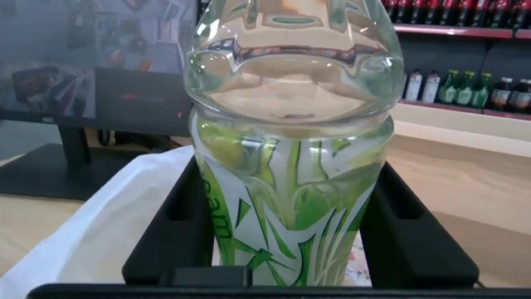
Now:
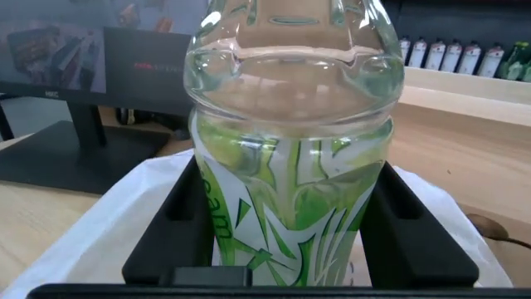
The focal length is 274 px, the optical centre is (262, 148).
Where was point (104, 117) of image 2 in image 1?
[90, 140]
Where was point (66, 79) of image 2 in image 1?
[61, 107]
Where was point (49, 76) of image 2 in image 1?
[46, 105]
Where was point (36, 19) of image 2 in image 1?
[38, 61]
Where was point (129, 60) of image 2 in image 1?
[116, 92]
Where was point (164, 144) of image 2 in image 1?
hidden
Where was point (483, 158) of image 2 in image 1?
[393, 162]
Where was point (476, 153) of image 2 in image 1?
[388, 159]
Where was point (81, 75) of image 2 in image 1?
[74, 104]
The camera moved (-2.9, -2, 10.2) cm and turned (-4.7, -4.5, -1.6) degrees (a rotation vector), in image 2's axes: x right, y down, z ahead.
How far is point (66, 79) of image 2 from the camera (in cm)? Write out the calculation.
Match in image 1: (61, 107)
Lens distortion: small
With the camera's turn undone = (61, 107) rotated by (4.7, 4.5, 1.6) degrees = (91, 81)
Parallax in x = 91 - 66 = 25 px
Pixels from centre = 91 - 262 = -171 px
Depth = (focal length * move right - pixels from centre * move ahead) / parallax = (274 * (-2.9) - (-171) * 10.2) / 25 = (-794.6 - (-1744.2)) / 25 = 949.6 / 25 = 38.0 cm
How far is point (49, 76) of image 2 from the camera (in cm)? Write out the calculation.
Match in image 1: (46, 105)
Lens distortion: small
With the camera's turn undone = (46, 105) rotated by (4.7, 4.5, 1.6) degrees = (77, 79)
Parallax in x = 77 - 49 = 28 px
Pixels from centre = 77 - 262 = -185 px
Depth = (focal length * move right - pixels from centre * move ahead) / parallax = (274 * (-2.9) - (-185) * 10.2) / 28 = (-794.6 - (-1887)) / 28 = 1092.4 / 28 = 39.0 cm
